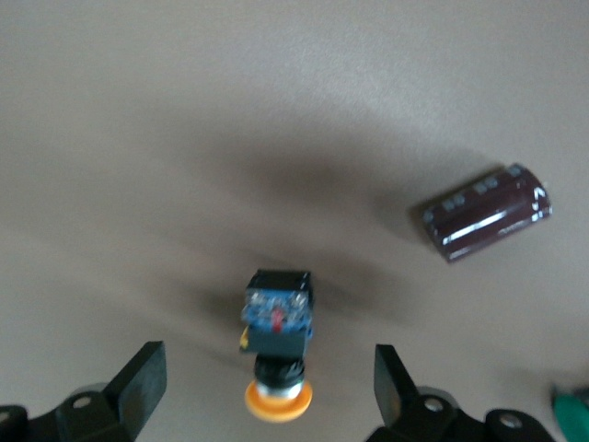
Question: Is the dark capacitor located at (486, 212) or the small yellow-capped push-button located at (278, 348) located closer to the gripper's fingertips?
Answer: the small yellow-capped push-button

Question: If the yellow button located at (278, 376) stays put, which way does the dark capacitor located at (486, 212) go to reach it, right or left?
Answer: left

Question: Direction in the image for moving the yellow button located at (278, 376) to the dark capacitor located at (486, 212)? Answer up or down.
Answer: up

